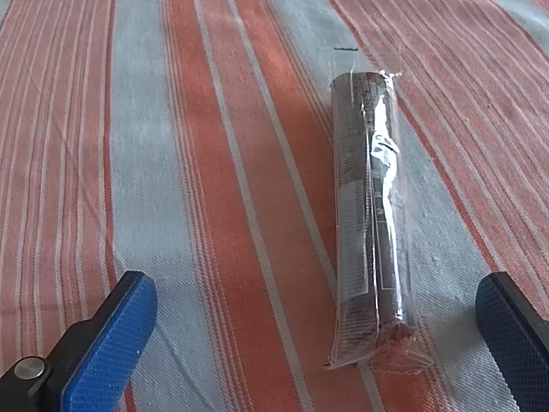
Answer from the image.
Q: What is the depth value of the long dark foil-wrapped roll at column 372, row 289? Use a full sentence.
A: The long dark foil-wrapped roll at column 372, row 289 is at a depth of 10cm.
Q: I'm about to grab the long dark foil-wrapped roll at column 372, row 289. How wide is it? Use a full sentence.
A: The long dark foil-wrapped roll at column 372, row 289 is roughly 2cm across.
